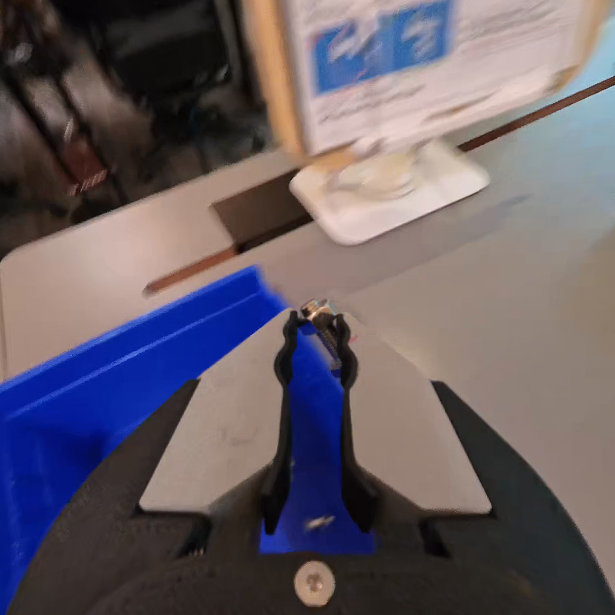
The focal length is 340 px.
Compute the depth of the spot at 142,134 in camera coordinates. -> 221.1 cm
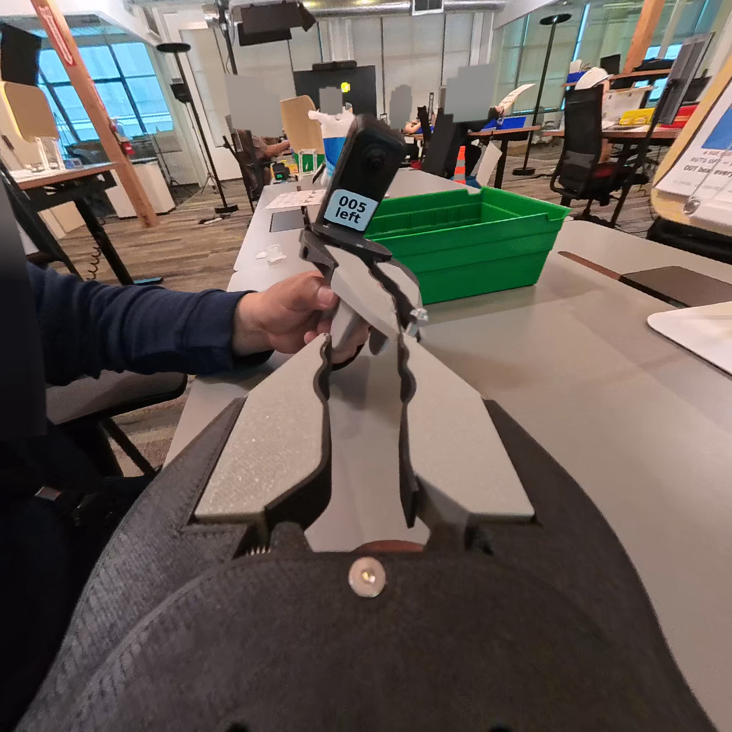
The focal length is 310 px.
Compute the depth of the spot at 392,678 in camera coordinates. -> 4.0 cm
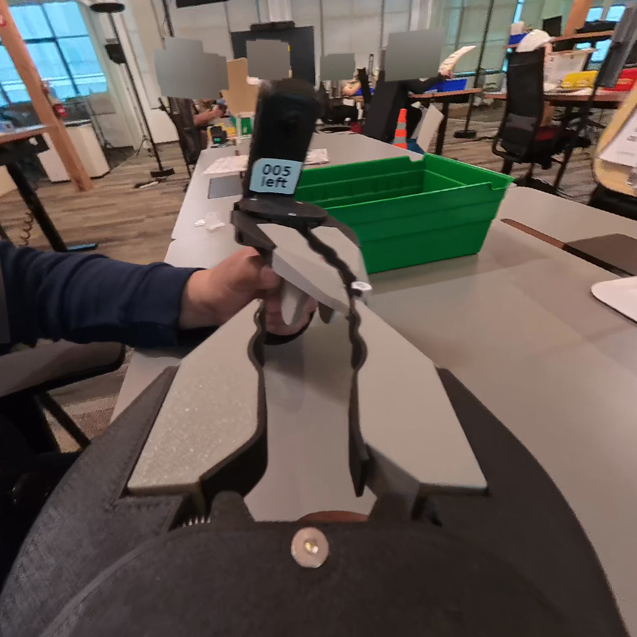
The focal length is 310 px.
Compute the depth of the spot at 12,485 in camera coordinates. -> 25.1 cm
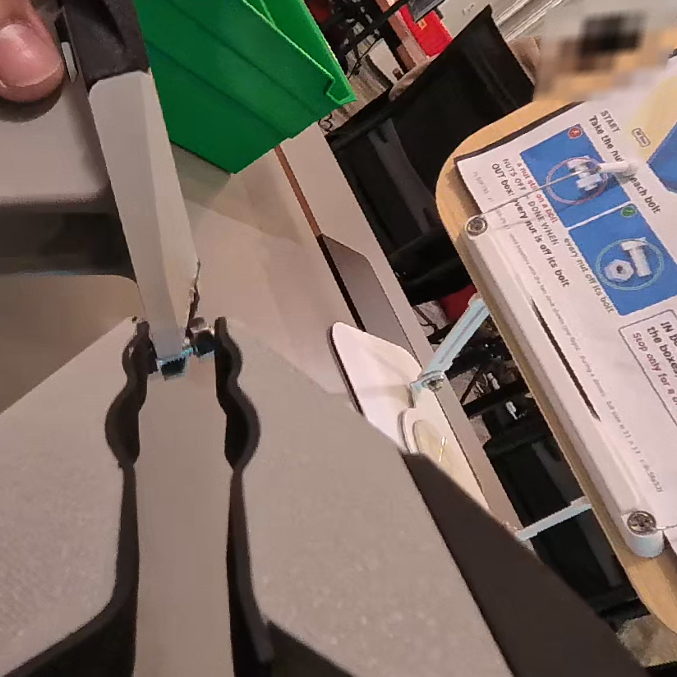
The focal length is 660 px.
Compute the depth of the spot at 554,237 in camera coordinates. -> 44.7 cm
